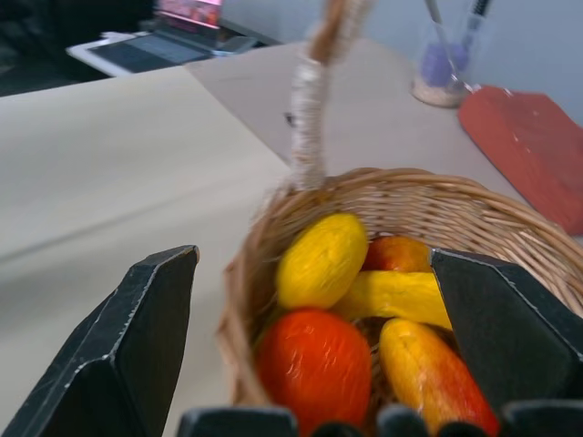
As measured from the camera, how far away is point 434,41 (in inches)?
19.87

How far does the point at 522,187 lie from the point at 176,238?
14.42 inches

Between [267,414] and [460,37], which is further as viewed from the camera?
[460,37]

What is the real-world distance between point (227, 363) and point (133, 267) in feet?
0.30

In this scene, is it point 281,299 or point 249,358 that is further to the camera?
point 281,299

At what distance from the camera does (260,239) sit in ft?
0.63

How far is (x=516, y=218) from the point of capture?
0.710ft

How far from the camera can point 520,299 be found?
6.8cm

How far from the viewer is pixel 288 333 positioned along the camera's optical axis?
0.606 ft

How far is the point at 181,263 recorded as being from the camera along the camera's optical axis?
89mm

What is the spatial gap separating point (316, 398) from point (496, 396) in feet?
0.34

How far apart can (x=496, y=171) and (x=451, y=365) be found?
31.9cm

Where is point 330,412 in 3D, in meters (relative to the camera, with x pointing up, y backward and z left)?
(-0.089, -0.163, -0.019)

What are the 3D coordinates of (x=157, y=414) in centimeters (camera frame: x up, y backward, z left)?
(-3.7, -6.7, 2.5)

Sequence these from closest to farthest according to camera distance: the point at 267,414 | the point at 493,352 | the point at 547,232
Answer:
1. the point at 267,414
2. the point at 493,352
3. the point at 547,232

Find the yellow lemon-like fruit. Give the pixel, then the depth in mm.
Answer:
(321, 259), 208 mm

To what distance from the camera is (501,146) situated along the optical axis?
0.43m

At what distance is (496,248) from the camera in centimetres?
23.5
